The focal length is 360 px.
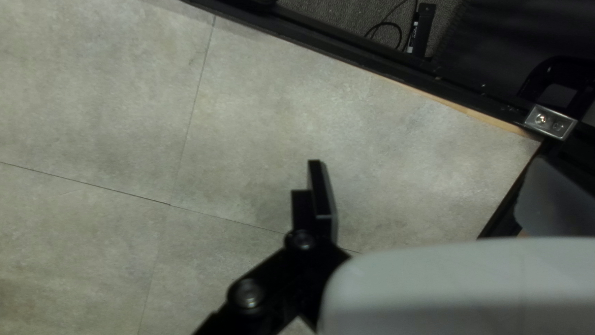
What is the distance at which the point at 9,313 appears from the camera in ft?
1.188

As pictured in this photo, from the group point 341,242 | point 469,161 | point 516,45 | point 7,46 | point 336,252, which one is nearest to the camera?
point 336,252

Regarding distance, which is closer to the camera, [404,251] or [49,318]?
[404,251]

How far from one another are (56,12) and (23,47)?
0.122 ft

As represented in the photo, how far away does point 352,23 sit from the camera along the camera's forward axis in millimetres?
1089

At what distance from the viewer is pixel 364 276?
0.076 metres

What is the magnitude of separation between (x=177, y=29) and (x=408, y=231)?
0.273 m

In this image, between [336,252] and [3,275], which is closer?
[336,252]

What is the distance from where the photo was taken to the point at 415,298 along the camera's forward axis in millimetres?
70

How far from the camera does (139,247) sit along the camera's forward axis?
0.339 metres

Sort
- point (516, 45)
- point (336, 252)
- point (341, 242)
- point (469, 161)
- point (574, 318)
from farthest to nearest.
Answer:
1. point (516, 45)
2. point (341, 242)
3. point (469, 161)
4. point (336, 252)
5. point (574, 318)

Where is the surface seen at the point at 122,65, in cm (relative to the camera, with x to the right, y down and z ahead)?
(-13.1, -7.7, 26.7)

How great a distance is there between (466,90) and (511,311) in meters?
0.269

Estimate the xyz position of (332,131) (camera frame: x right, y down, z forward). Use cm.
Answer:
(3.0, -3.0, 30.1)

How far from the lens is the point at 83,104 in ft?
0.909

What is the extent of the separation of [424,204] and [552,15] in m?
0.636

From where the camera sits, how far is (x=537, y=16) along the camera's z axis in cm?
74.7

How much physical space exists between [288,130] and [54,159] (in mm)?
196

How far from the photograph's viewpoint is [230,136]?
297mm

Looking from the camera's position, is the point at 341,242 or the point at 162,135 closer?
the point at 162,135

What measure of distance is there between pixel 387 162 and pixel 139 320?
30.7 cm

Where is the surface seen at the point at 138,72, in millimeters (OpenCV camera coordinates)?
(-121, -72, 270)

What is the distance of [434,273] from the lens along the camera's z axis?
7.5 centimetres
